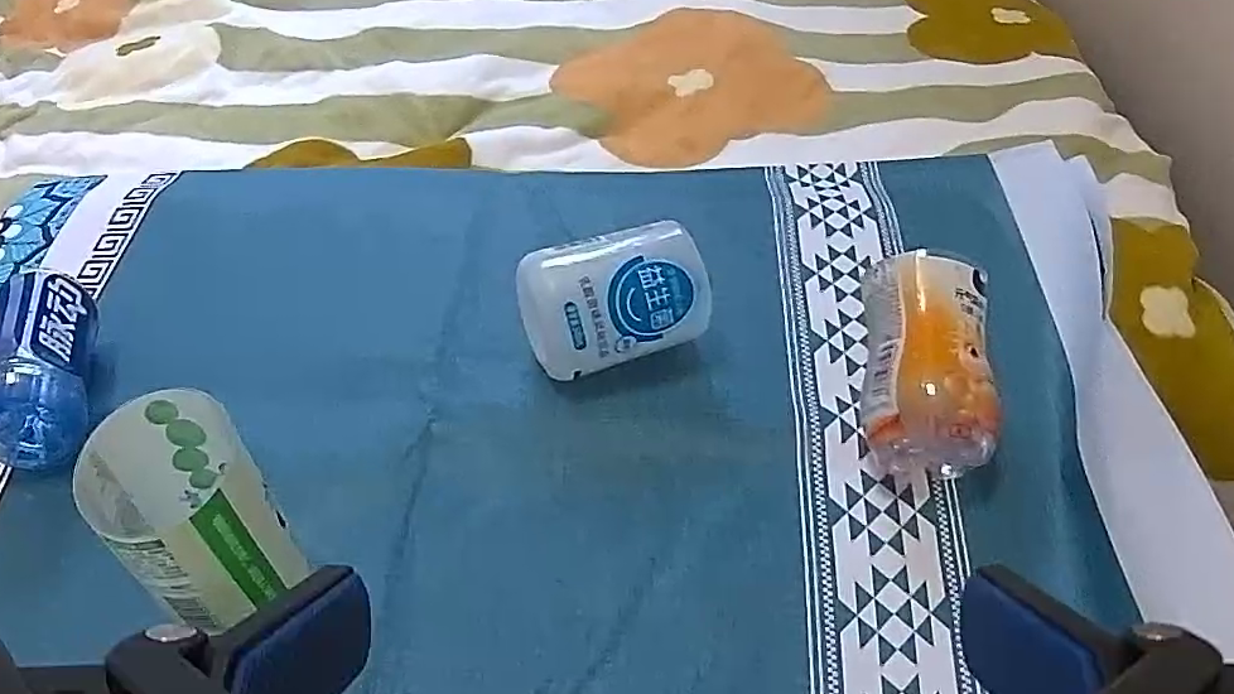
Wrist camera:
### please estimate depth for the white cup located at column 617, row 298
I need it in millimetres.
I'd say 408mm.

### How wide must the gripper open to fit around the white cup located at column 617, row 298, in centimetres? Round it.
Roughly 6cm.

